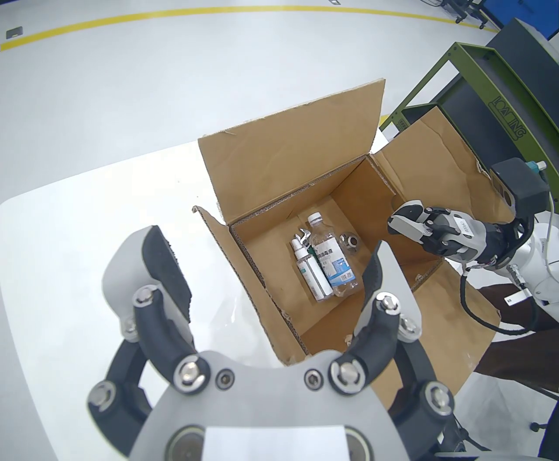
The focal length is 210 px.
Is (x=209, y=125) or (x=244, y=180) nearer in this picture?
(x=244, y=180)

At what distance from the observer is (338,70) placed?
5.658ft

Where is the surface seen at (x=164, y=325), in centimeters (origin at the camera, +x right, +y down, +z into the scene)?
(-3.5, 3.0, 6.7)

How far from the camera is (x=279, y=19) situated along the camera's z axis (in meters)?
1.78

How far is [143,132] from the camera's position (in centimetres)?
112.8

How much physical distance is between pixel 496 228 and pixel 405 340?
328mm

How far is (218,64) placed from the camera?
143.0cm

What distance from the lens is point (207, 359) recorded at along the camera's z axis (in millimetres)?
60

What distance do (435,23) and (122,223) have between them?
4703 mm

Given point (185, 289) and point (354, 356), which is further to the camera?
point (185, 289)

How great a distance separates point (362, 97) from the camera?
0.965ft

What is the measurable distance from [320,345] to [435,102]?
1.42m

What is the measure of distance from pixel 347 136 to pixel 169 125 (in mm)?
1204

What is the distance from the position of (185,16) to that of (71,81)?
3.437 ft

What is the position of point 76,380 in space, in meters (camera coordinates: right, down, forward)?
(-0.324, 0.246, 0.314)

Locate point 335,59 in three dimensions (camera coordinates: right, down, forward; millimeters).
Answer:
(562, -1526, 1763)

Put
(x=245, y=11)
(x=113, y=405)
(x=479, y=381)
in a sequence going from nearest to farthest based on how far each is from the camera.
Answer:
(x=113, y=405) < (x=479, y=381) < (x=245, y=11)

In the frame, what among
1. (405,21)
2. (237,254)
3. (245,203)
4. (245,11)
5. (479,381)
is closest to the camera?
(237,254)

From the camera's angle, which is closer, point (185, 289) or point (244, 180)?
point (185, 289)

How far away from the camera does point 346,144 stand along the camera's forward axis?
1.105ft

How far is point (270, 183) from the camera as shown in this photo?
0.29m

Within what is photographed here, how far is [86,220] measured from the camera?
15.45 inches

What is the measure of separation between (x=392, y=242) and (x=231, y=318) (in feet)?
1.20
